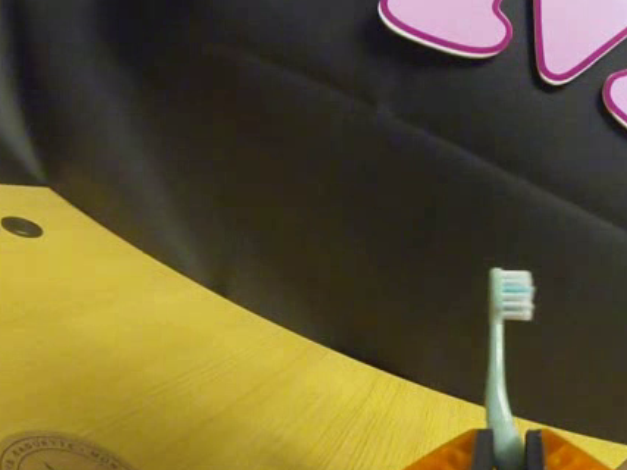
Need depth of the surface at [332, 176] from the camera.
The depth is 43.8 cm.

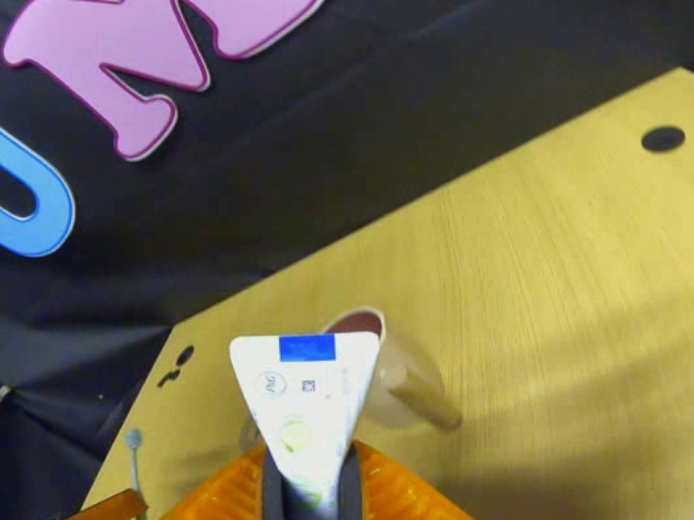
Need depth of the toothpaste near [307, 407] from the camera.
The depth is 11.5 cm.

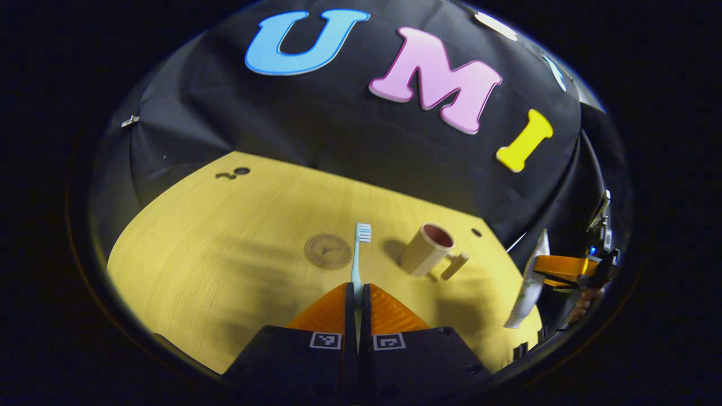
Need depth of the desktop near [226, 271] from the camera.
The depth is 21.0 cm.

